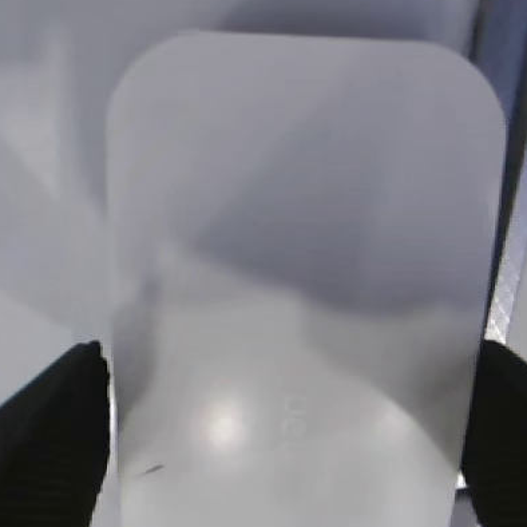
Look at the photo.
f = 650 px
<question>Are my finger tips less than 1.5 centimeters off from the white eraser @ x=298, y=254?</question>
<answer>No</answer>
